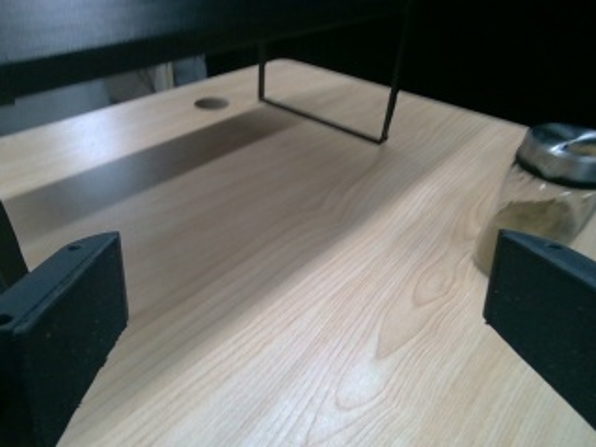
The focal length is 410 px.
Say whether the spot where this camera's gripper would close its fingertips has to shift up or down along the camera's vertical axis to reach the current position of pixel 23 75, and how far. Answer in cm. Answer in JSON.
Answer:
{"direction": "up", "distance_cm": 8.3}

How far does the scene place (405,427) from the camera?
0.264m

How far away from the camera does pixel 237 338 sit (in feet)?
1.001

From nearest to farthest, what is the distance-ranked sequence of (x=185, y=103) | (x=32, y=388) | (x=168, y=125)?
(x=32, y=388), (x=168, y=125), (x=185, y=103)

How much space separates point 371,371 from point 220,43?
259 millimetres

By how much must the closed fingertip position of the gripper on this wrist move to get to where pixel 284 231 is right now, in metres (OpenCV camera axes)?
(-0.014, 0.001, 0.303)

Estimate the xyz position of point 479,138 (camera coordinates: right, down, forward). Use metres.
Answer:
(0.279, -0.131, 0.652)

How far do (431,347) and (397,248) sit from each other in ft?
0.384

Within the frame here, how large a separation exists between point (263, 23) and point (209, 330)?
243 millimetres

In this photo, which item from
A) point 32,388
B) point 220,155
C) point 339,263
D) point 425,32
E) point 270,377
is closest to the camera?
point 32,388

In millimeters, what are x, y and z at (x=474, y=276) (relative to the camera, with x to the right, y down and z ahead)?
(161, 49, 389)

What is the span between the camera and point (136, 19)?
0.938 feet

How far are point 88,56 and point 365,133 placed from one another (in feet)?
1.560

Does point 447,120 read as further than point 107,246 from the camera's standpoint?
Yes

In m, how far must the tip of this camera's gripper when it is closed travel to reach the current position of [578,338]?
0.064

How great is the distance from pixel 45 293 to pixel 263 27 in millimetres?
301

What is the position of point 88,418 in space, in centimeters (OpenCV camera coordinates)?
(-13.2, 12.3, 24.3)

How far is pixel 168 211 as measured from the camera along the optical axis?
42.5cm

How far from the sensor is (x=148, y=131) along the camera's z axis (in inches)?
22.80

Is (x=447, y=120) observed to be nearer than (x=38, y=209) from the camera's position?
No

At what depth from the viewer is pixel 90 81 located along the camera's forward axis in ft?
0.723

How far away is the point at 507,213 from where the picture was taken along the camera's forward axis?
35.8cm

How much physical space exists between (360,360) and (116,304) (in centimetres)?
24.6

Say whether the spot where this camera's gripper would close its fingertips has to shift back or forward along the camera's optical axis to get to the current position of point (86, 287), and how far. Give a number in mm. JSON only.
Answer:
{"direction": "back", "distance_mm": 41}

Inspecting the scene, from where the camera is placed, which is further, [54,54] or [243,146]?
[243,146]

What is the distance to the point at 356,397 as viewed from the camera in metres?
0.278

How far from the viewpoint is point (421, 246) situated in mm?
418
